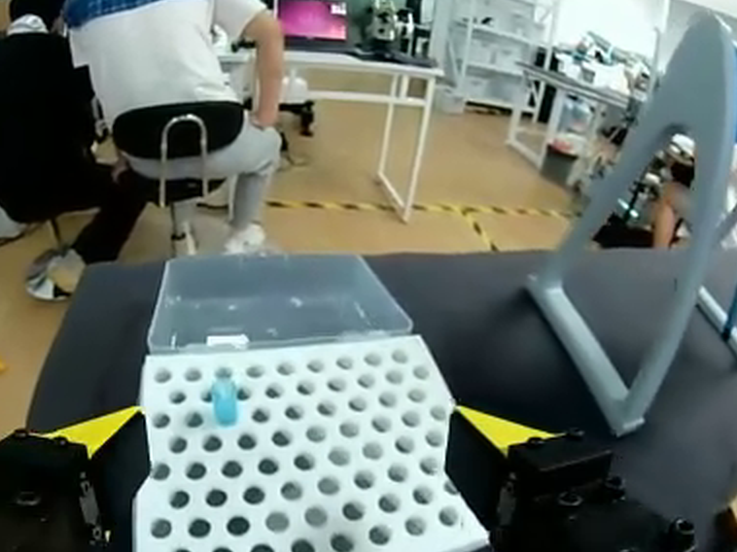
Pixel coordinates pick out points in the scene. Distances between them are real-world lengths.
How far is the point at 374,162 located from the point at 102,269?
238.4 cm

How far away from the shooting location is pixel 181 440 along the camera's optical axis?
133 mm

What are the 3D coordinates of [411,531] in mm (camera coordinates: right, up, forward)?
(19, -90, 127)

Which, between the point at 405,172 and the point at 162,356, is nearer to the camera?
the point at 162,356

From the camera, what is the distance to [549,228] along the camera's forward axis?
7.316 ft

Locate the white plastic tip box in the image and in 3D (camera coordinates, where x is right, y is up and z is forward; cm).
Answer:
(294,498), at (-2.3, -7.7, 12.7)

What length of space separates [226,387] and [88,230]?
135.1 centimetres

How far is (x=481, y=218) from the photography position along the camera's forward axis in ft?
7.107

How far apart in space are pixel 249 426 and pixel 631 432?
273 millimetres

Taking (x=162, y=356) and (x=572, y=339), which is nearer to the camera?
(x=162, y=356)

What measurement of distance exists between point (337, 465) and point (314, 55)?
165.3 centimetres

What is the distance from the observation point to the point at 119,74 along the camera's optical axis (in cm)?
70.4

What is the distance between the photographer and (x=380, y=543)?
122mm

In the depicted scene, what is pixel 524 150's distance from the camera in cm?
321.1

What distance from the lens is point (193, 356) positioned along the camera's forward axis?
0.536 feet

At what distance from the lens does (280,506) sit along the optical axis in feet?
0.399

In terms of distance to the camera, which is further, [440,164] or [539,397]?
[440,164]

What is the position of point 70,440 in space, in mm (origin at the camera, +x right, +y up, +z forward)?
(-68, -41, 73)
